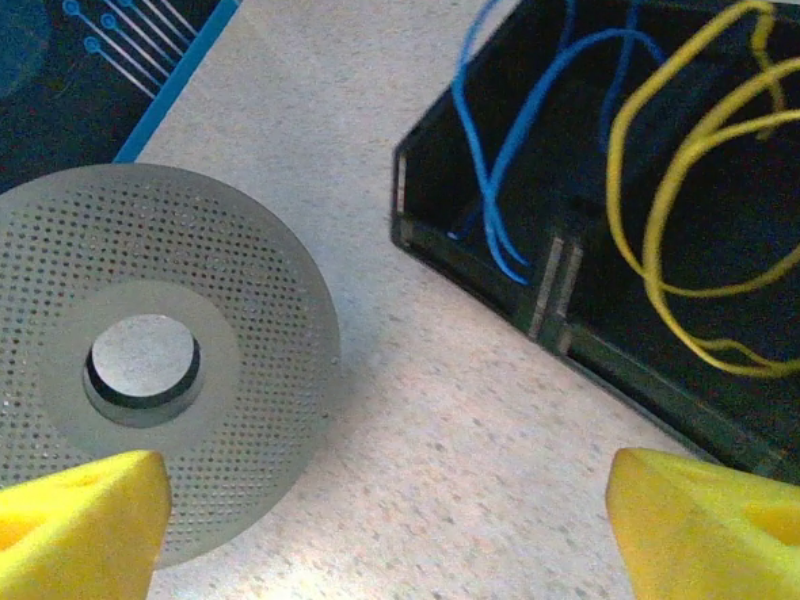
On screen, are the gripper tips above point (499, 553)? yes
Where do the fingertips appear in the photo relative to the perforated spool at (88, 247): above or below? below
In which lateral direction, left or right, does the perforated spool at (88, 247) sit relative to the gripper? left
